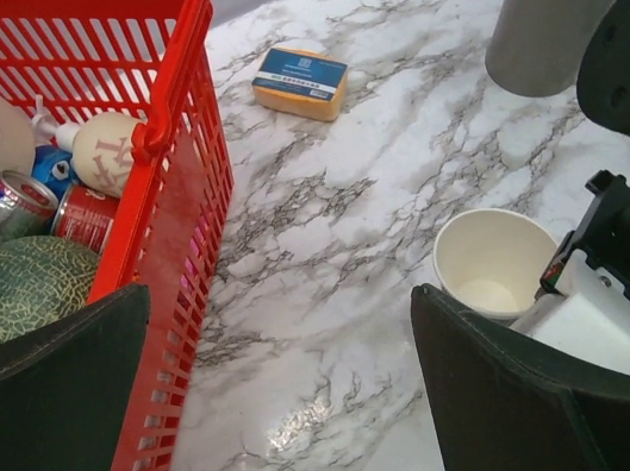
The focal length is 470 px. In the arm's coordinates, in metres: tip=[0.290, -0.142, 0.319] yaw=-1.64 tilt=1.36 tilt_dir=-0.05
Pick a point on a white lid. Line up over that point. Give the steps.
White lid: at (66, 132)
Where the gripper would land: (329, 410)
Offset right in the image ≈ -0.243 m
Offset up in the image ≈ 0.244 m
Image right, in the arm's axes = (cos(yaw), sin(yaw)) = (cos(-1.64), sin(-1.64)) = (-0.069, -0.998)
Image up, in the arm's axes = (-sin(yaw), cos(yaw)) = (0.998, -0.069)
Move = offset right * image right + offset up * image up = -0.243 * (-0.069, -0.998) + 0.244 * (0.998, -0.069) = (0.260, 0.226) m
Target = tip + move = (0.290, -0.142) + (0.260, 0.226) = (0.550, 0.084) m
Length of the move = sqrt(0.260^2 + 0.226^2) = 0.344 m
Lined up already (within 0.02 m)? 0.344 >= 0.02, so no
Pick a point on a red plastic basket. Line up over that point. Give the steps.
Red plastic basket: at (74, 33)
Where the gripper would land: (329, 410)
Offset right in the image ≈ -0.190 m
Offset up in the image ≈ 0.268 m
Image right, in the arm's axes = (cos(yaw), sin(yaw)) = (cos(-1.64), sin(-1.64)) = (-0.069, -0.998)
Image up, in the arm's axes = (-sin(yaw), cos(yaw)) = (0.998, -0.069)
Move = offset right * image right + offset up * image up = -0.190 * (-0.069, -0.998) + 0.268 * (0.998, -0.069) = (0.281, 0.171) m
Target = tip + move = (0.290, -0.142) + (0.281, 0.171) = (0.571, 0.029) m
Length of the move = sqrt(0.281^2 + 0.171^2) = 0.329 m
Lined up already (within 0.02 m)? 0.329 >= 0.02, so no
